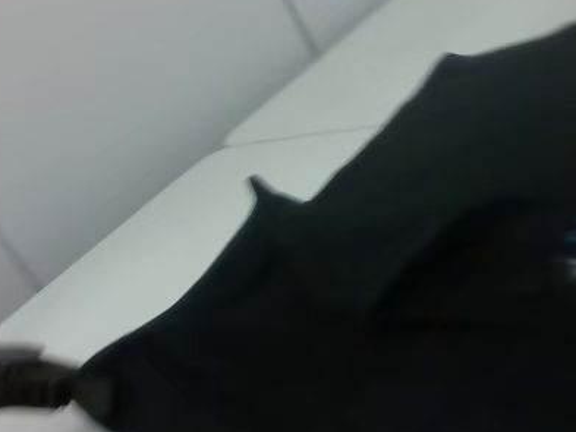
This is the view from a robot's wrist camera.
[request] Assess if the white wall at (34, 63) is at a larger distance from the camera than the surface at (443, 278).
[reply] Yes
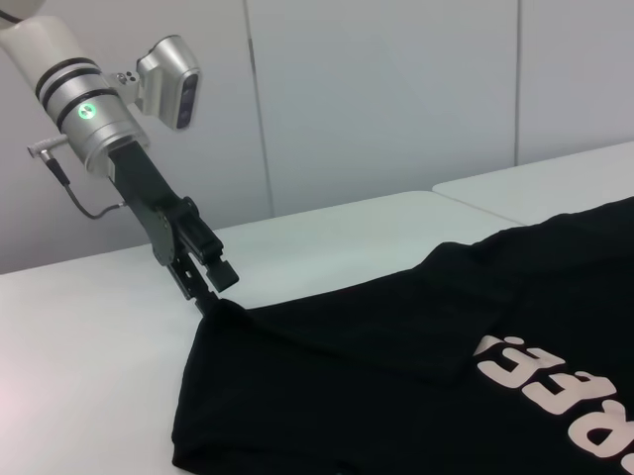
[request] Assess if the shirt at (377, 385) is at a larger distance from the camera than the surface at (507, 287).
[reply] No
